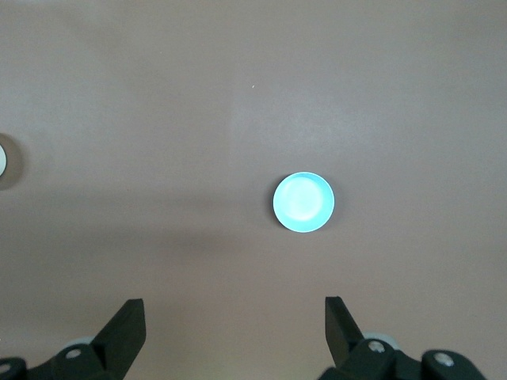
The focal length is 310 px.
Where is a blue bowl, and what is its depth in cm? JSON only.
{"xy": [303, 199], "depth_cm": 63.9}
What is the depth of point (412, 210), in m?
0.643
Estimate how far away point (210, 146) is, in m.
0.634
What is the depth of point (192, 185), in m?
0.644
